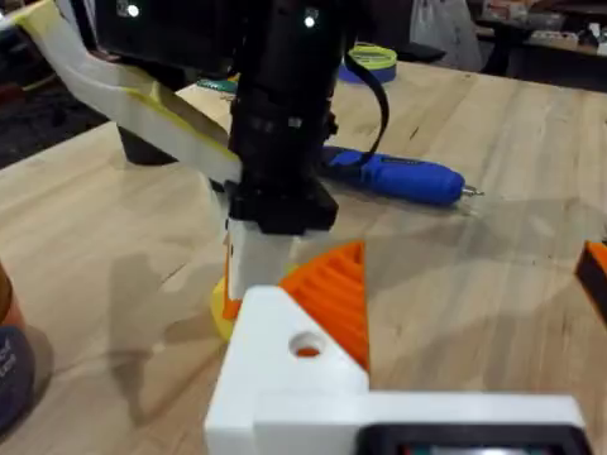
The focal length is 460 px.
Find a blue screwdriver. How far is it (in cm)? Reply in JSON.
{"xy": [421, 182], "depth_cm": 50.9}
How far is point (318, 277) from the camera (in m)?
0.167
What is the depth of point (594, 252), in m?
0.189
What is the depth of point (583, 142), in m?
0.687
